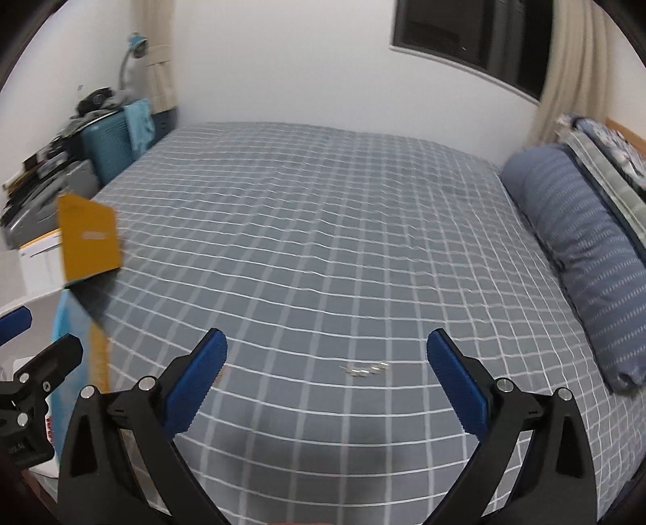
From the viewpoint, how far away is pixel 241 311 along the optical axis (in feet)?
1.10

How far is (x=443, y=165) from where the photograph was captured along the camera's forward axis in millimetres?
768

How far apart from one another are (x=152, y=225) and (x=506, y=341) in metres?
0.75

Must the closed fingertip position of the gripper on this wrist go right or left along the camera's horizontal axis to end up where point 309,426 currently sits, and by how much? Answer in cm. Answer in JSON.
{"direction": "left", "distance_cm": 2.3}

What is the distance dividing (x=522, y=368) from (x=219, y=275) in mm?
516

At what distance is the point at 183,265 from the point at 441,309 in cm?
44.8

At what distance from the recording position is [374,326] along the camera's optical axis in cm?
34.2

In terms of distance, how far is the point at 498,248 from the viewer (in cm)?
52.6

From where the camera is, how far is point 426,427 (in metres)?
0.23

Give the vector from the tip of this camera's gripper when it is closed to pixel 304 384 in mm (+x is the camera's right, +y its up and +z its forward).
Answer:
(-31, -105, 138)

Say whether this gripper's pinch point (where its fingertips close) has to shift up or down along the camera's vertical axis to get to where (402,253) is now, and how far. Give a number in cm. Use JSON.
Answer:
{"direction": "up", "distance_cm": 5.5}

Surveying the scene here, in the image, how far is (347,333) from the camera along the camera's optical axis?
0.33 m

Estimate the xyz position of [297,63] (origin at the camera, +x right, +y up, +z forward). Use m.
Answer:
(-0.124, 0.775, 0.731)

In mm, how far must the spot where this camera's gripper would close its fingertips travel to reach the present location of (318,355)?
188

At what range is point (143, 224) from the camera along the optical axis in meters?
0.47

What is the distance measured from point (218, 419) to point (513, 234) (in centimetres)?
80.7

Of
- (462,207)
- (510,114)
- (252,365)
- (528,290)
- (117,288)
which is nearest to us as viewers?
(252,365)

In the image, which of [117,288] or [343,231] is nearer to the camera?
[117,288]

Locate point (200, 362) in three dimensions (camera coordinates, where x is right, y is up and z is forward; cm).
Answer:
(-5.0, -3.8, 8.2)

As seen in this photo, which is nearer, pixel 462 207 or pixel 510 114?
pixel 462 207

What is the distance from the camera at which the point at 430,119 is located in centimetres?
81.7

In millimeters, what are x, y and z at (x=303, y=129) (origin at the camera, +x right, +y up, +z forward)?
(-101, 518, 865)

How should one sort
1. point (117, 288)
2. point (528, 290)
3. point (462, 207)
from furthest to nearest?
point (462, 207)
point (528, 290)
point (117, 288)

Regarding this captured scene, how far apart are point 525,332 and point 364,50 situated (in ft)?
3.30

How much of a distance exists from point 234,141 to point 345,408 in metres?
0.89

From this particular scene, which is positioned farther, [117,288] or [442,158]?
[442,158]

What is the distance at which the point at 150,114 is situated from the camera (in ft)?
2.37
